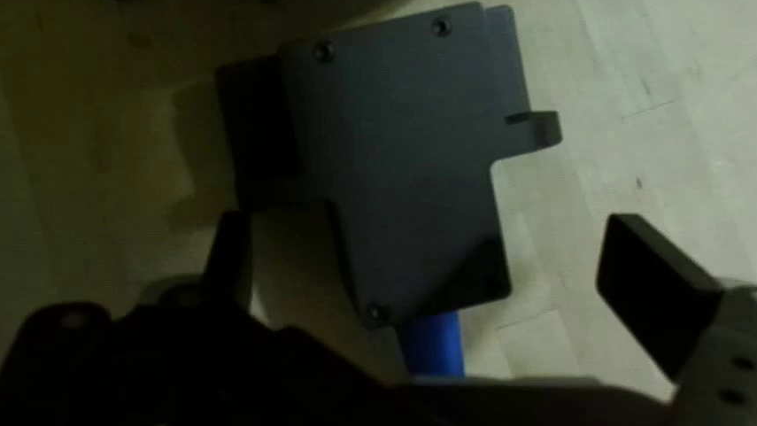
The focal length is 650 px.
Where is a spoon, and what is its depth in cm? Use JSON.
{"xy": [434, 344], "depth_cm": 20.5}
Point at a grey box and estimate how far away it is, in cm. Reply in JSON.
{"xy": [407, 148], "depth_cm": 18.6}
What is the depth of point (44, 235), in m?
0.23
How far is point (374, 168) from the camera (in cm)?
18.6
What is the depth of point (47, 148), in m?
0.23
